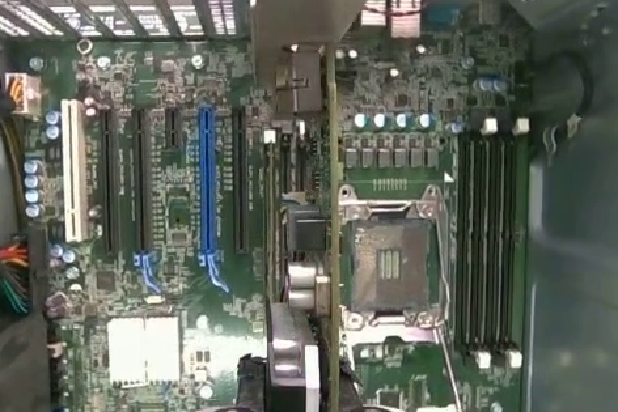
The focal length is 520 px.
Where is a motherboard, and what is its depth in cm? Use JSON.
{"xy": [161, 191], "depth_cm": 32.6}
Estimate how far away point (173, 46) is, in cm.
32.1
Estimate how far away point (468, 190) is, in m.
0.329
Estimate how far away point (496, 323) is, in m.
0.336
